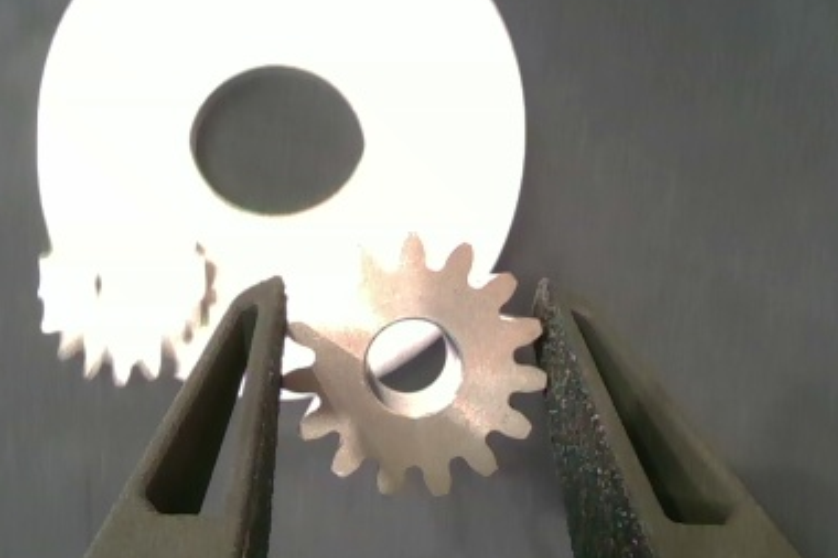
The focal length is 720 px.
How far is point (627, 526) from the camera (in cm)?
8.1
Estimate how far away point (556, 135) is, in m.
0.203
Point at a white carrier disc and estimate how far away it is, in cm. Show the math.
Location: (283, 129)
Edge pixels: (38, 153), (523, 153)
Size in pixels = 523 − 38 = 485 px
True size ≈ 13.6 cm
Distance = focal length × true size ÷ size in pixels = 720 × 13.6 ÷ 485 = 20.2 cm
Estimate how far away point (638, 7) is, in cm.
20.2
